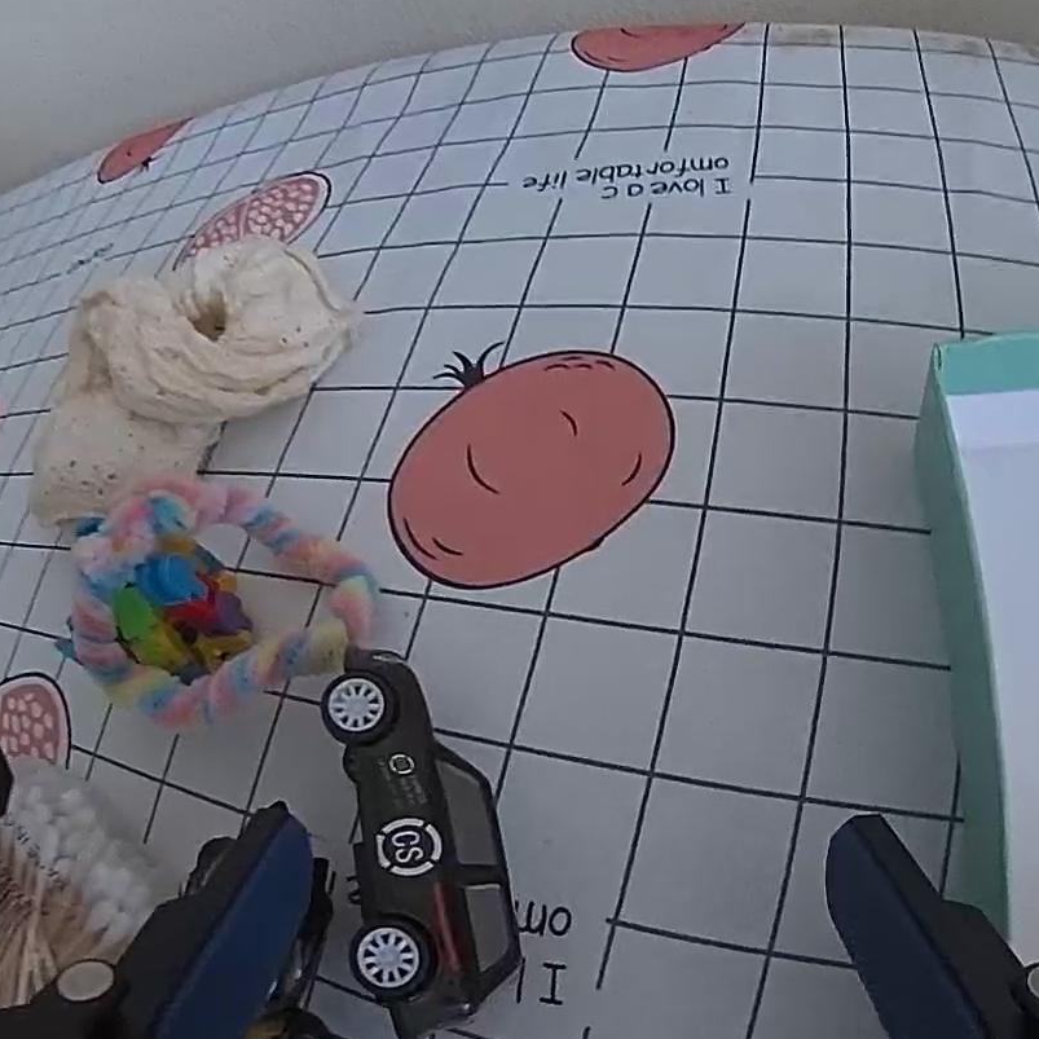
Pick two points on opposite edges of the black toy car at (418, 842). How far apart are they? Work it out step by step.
Physical size ~ 2.4 cm
Edge pixels: (355, 850), (499, 834)
Size in pixels = sqrt((499 - 355)**2 + (850 - 834)**2) = 145 px
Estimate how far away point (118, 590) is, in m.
0.146
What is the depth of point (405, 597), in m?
0.178
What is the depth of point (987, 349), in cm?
12.9
